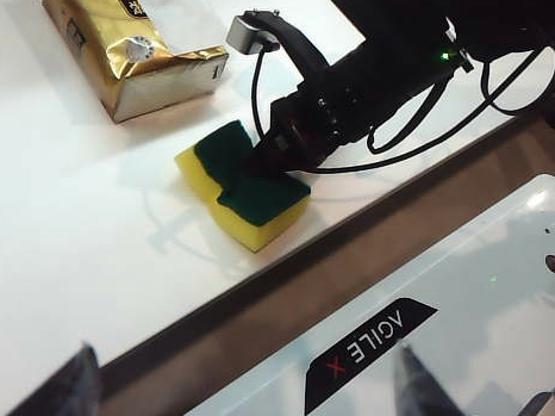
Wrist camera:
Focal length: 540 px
[request] Looking at the image, how far left or right of the fingertips is the tissue pack at pixel (x=128, y=42)? Tell me briefly.
[reply] 127 millimetres left, approximately.
[request] In gripper-forward terms, how far away is the tissue pack at pixel (x=128, y=42) from the tips? Tell me briefly.
[reply] Still 344 millimetres.
